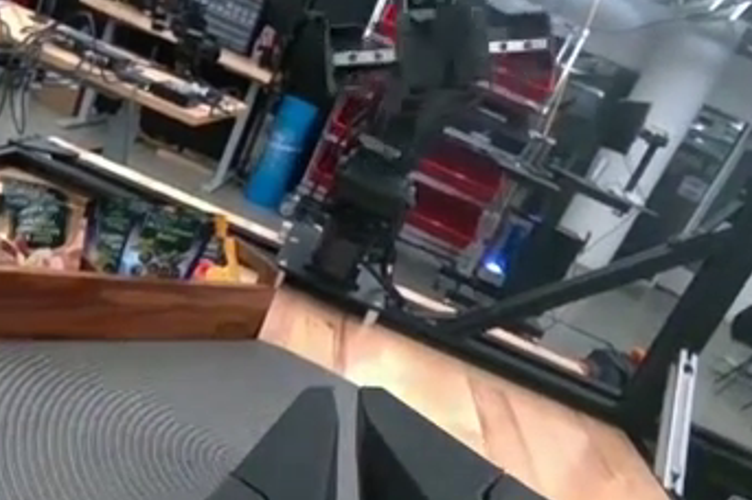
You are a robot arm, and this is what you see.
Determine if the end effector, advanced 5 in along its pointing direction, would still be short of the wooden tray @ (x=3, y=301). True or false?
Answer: true
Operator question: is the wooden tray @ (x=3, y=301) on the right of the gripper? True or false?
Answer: false
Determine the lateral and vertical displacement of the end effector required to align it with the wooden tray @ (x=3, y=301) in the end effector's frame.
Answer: 7.2 in left and 3.6 in down
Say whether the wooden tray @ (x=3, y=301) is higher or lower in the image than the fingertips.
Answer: higher
